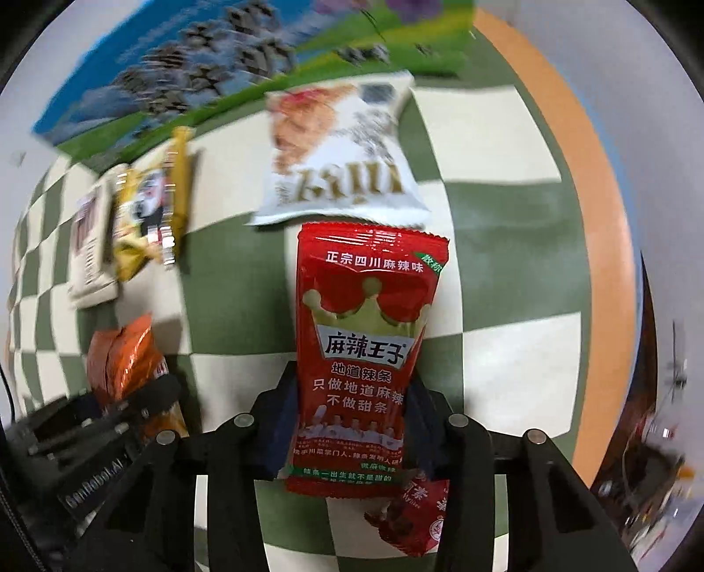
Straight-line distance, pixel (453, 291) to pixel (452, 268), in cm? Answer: 1.2
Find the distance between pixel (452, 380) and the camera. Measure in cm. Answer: 12.8
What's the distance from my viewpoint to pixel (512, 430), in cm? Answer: 12.4
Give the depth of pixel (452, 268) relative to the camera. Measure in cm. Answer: 13.1
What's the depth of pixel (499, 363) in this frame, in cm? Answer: 12.6
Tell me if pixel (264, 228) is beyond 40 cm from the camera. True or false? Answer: False
